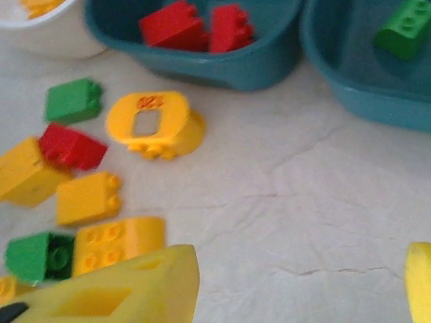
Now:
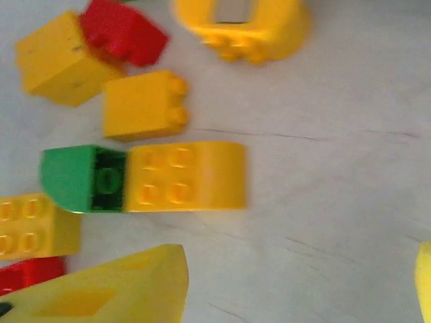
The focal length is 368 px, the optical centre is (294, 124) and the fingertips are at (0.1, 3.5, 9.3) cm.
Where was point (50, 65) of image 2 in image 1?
[15, 178]
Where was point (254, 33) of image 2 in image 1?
[161, 140]
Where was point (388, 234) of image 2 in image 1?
[262, 266]
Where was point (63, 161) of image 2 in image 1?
[24, 247]
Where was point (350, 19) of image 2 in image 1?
[230, 121]
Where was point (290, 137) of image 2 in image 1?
[194, 208]
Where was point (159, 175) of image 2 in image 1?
[98, 247]
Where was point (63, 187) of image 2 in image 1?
[24, 267]
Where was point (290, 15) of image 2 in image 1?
[185, 125]
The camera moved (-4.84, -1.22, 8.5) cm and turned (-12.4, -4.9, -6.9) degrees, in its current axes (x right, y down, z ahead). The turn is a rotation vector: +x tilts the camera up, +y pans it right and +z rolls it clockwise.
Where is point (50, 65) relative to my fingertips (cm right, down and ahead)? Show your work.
Match in image 1: (15, 178)
Lens distortion: small, but there's too little parallax to triangulate reliably
Estimated depth ~ 18.6 cm
Right of the camera ~ -12.5 cm
Down from the camera ~ -3.0 cm
From the fingertips = (right, down, depth) - fingertips = (-12.5, -3.0, 18.6) - (0.1, 3.5, 9.3) = (-12.6, -6.5, 9.3) cm
Between the fingers? no
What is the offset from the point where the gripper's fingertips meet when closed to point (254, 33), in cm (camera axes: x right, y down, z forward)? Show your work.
Match in image 1: (161, 140)
Lens distortion: small
Corrected for the turn = (161, 140) rotated by (12.4, 4.9, 6.9) degrees = (197, 46)
Shift in x = 197 - 254 = -57 px
Pixels from centre = 197 - 294 = -97 px
Depth = (focal length * move right - pixels from centre * move ahead) / shift = (368 * (-4.84) - (-97) * 8.5) / (-57) = (-1781.12 - (-824.5)) / (-57) = -956.62 / (-57) = 16.8 cm
Right of the camera = (x - centre x) * depth / focal length = (254 - 294) * 16.8 / 368 = -1.8 cm
Down from the camera = (y - centre y) * depth / focal length = (33 - 124) * 16.8 / 368 = -4.2 cm
From the fingertips = (right, down, depth) - fingertips = (-1.8, -4.2, 16.8) - (0.1, 3.5, 9.3) = (-1.9, -7.7, 7.5) cm
Between the fingers? no
